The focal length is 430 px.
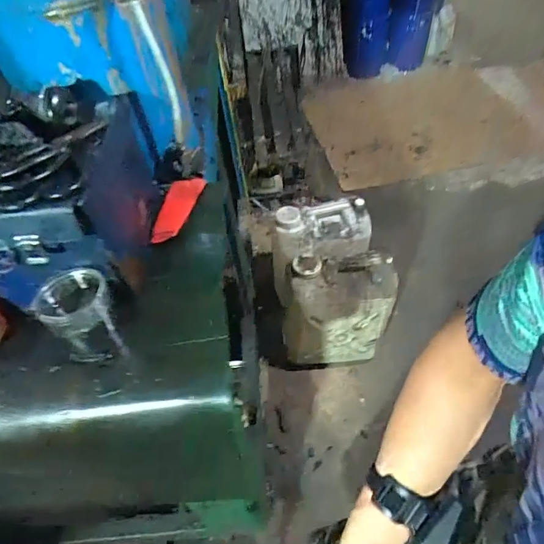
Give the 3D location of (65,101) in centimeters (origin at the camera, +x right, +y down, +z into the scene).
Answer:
(-28.2, -23.2, 58.1)

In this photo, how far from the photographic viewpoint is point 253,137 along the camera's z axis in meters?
2.15

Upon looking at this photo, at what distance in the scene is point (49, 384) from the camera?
52.0 cm

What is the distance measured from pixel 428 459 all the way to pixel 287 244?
41.32 inches

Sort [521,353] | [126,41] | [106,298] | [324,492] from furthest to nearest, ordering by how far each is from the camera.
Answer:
[324,492] → [126,41] → [106,298] → [521,353]

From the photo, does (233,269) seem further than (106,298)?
Yes

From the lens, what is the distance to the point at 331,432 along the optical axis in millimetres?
1373

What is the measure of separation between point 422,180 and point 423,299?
96.9cm

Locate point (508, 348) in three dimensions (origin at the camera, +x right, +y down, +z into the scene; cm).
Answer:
(18.7, 6.1, 33.7)

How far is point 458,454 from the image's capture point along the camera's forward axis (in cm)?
43.0

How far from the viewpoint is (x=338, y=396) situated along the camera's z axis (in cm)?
146.0

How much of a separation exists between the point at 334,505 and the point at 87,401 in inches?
38.89

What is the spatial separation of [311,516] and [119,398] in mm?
948

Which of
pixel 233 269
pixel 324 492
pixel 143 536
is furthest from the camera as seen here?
pixel 233 269

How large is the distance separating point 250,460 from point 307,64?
2170mm

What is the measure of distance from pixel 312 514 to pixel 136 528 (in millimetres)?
486

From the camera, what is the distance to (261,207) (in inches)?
83.38

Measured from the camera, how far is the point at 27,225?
47.2 cm

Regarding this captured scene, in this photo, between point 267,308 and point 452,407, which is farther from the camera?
point 267,308

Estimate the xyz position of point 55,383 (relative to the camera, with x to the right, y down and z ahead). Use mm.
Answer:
(-264, 136, 519)

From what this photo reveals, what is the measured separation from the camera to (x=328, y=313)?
129.0cm

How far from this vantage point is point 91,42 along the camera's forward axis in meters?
0.61

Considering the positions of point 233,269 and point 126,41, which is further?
point 233,269
